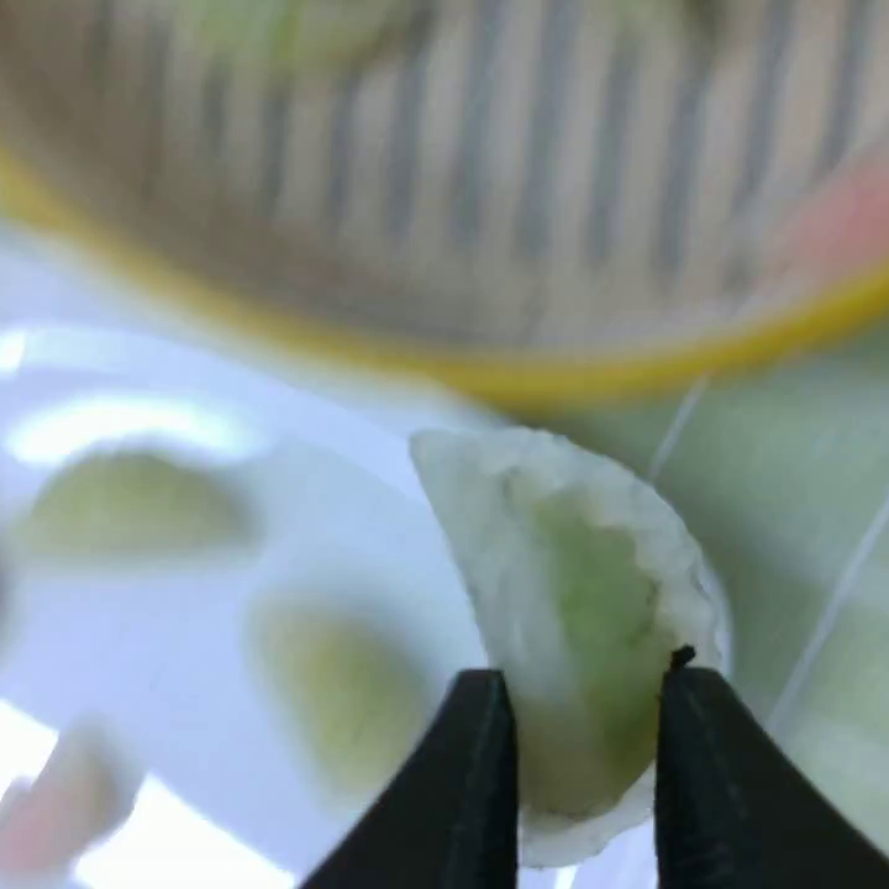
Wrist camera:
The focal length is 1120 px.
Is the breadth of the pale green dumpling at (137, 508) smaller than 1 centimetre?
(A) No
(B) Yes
A
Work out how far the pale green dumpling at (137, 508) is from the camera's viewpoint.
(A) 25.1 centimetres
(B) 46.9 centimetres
A
